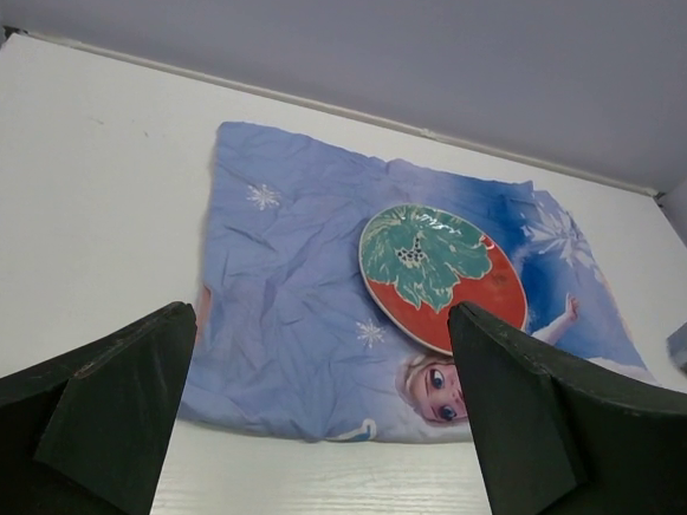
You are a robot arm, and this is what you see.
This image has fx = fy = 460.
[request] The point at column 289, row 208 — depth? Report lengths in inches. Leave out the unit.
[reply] 21.1
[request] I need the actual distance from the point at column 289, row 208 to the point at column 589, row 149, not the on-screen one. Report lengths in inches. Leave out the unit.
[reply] 24.2
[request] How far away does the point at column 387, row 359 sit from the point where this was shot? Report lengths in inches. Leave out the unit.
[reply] 17.9
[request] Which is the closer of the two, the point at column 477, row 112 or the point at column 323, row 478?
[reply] point at column 323, row 478
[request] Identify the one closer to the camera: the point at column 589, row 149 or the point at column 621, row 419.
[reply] point at column 621, row 419
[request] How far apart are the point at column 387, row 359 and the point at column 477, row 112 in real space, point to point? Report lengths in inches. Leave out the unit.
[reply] 19.3
